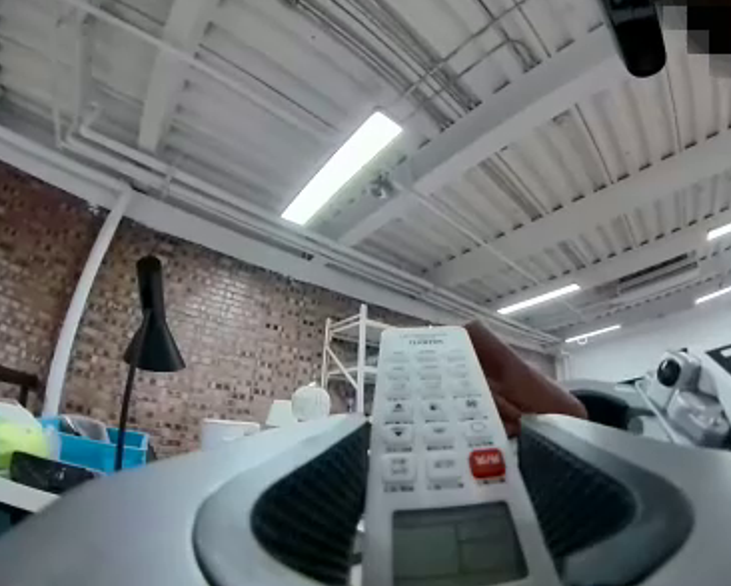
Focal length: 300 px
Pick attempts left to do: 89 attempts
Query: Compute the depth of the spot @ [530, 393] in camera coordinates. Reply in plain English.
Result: The range from the camera to the spot @ [530, 393] is 13 centimeters.
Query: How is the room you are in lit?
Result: It is lit by bright, long white light fixtures on the ceiling.
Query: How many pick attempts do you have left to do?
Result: 89 attempts
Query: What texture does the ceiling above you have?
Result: The ceiling has a ridged, corrugated texture with beams and pipes running across it.
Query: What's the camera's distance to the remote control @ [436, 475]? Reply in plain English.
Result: The remote control @ [436, 475] sits 8 centimeters from the camera.
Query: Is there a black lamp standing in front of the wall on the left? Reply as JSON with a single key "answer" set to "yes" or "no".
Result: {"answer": "yes"}
